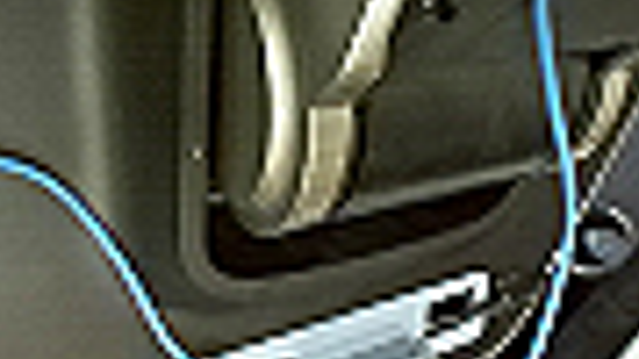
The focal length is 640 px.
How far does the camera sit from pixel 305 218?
0.809 ft

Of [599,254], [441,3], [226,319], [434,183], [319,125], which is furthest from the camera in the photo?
[599,254]

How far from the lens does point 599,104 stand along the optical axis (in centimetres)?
28.4

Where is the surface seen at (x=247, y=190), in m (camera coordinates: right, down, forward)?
(-0.027, 0.004, 0.247)

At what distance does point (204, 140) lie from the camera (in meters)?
0.263

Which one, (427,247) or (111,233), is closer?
(111,233)

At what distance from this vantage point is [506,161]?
0.285m

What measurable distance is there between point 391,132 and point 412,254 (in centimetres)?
14.1

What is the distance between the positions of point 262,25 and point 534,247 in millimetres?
314

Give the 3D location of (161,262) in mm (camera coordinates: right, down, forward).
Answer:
(-70, 37, 298)

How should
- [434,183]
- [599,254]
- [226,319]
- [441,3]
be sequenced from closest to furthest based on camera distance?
[441,3] → [434,183] → [226,319] → [599,254]

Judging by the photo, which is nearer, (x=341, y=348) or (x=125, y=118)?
(x=125, y=118)

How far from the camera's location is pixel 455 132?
0.254 m

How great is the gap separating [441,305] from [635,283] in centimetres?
66.1

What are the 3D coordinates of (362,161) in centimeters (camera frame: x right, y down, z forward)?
(1.6, -0.7, 23.4)

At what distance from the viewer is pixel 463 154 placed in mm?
264

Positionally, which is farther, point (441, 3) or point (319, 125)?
point (319, 125)

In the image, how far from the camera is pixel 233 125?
0.249 m

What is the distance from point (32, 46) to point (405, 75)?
5.71 inches

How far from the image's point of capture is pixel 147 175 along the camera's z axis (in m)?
0.278

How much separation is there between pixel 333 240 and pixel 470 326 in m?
0.147

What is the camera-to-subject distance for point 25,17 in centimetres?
24.8

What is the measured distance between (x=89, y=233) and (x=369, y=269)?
0.141 meters
